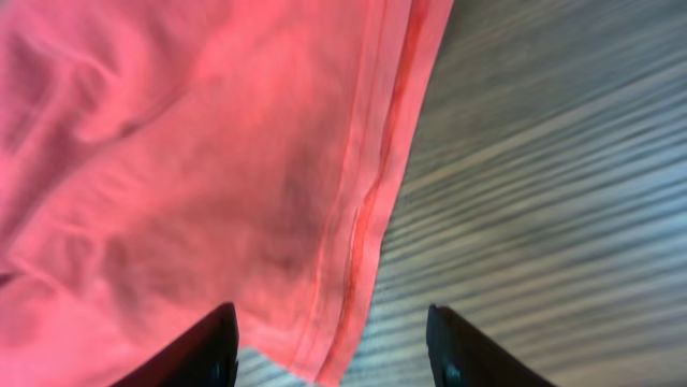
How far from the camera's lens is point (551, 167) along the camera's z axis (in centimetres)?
13.1

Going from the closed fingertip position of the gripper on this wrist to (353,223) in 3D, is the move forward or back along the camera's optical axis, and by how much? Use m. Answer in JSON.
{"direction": "forward", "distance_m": 0.062}

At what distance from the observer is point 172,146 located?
0.17m

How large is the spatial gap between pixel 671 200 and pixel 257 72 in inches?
6.55

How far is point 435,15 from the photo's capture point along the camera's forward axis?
126mm

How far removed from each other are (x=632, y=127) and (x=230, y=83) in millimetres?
156

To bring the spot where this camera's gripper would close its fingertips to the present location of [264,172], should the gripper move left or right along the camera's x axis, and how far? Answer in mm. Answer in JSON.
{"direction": "left", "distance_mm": 34}

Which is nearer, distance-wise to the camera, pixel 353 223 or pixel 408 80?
pixel 408 80

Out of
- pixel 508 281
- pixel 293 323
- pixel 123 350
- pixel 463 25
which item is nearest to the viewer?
pixel 463 25

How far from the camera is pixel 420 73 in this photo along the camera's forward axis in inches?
5.20

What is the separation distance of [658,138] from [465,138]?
64 mm

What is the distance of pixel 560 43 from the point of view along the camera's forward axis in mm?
120

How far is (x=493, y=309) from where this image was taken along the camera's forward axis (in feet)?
0.50

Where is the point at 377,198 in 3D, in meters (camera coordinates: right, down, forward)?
(0.016, 0.003, 0.151)

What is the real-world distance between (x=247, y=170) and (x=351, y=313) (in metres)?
0.09

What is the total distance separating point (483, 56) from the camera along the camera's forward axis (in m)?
0.13

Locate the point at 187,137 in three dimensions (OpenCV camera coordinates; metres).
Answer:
(-0.071, -0.026, 0.162)

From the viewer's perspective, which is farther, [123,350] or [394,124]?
[123,350]

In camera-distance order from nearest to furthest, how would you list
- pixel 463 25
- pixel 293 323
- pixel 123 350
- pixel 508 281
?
pixel 463 25, pixel 508 281, pixel 293 323, pixel 123 350

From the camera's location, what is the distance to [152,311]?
194 millimetres

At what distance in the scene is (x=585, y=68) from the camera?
12.0 centimetres

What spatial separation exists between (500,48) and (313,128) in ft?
0.25

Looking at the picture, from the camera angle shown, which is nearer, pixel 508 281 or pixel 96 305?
pixel 508 281

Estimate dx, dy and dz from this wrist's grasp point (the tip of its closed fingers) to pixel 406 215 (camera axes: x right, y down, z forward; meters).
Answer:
(0.029, -0.025, 0.056)

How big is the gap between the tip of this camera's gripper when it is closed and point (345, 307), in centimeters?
7.8

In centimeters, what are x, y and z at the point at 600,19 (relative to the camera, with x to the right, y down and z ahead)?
(8.7, -5.7, 11.5)

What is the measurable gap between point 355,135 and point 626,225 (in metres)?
0.11
